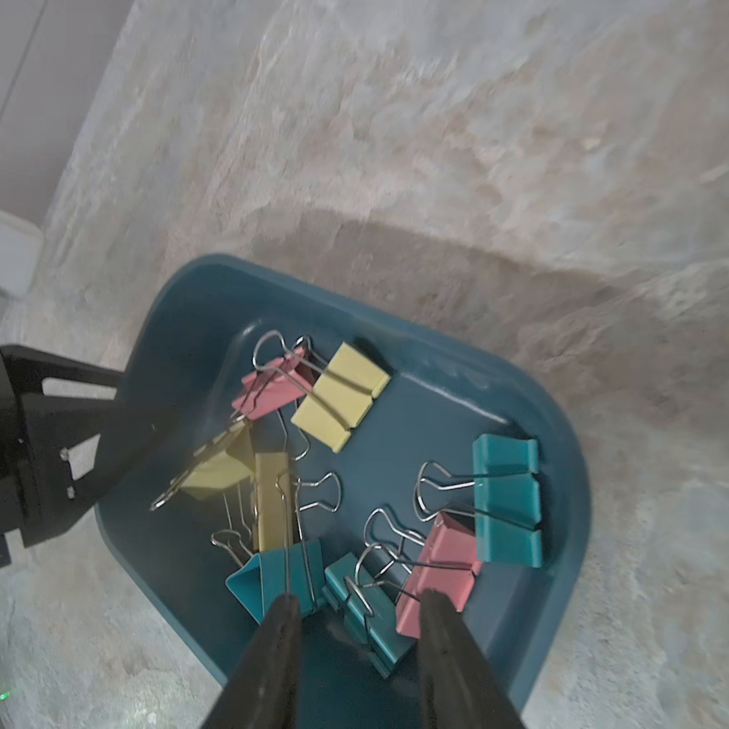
Compared with the jaws, the pink clip at pixel column 449, row 543 is further to the right in the image.
For it to be horizontally centred in the picture, the teal binder clip at pixel column 505, row 511 would have to travel to the left.
